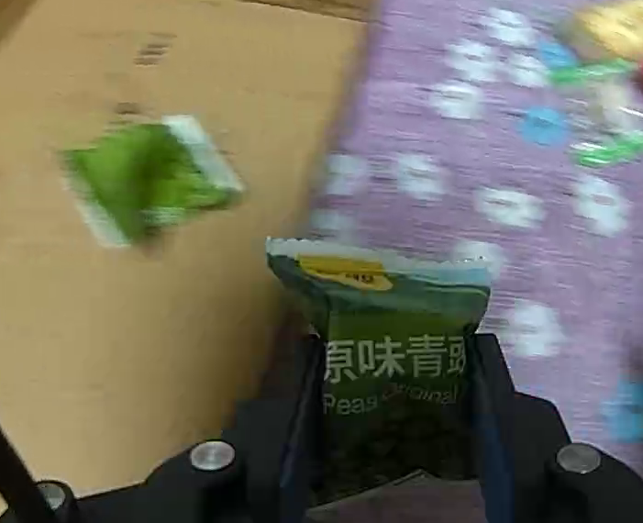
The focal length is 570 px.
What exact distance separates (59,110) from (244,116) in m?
0.089

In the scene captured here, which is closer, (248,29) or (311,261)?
(311,261)

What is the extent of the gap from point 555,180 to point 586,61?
0.074 m

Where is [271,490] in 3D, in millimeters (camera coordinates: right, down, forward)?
(-8, 33, 77)

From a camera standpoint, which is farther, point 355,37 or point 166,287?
point 355,37

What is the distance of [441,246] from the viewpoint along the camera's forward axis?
0.199 metres

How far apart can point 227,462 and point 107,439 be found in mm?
113

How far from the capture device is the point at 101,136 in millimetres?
222

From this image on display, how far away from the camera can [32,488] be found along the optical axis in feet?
0.198

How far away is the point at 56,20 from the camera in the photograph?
257 millimetres

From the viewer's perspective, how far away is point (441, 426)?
4.31 inches

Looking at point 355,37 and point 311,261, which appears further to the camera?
point 355,37

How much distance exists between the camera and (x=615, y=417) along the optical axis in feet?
0.558

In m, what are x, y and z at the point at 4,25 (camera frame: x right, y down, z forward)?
(-0.175, -0.120, 0.250)

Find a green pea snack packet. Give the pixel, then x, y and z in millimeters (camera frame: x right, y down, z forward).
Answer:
(387, 330), at (12, 13, 106)

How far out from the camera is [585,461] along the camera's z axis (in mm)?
75

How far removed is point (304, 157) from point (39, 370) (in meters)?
0.129

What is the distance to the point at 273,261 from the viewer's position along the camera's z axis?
11.5cm
